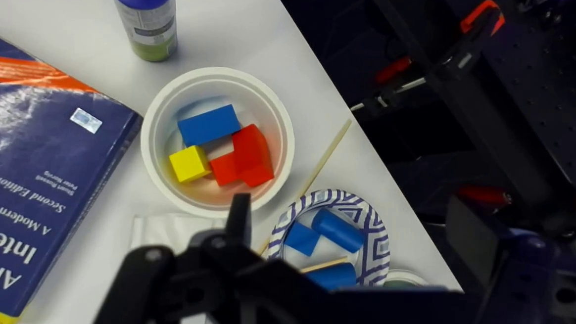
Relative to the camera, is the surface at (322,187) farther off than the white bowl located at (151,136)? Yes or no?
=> Yes
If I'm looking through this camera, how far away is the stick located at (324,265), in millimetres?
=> Roughly 435 mm
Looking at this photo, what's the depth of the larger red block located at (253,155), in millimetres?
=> Roughly 383 mm
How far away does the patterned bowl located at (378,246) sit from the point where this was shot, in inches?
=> Roughly 17.4 in
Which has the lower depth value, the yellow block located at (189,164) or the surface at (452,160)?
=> The yellow block located at (189,164)
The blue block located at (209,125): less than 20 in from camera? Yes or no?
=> Yes
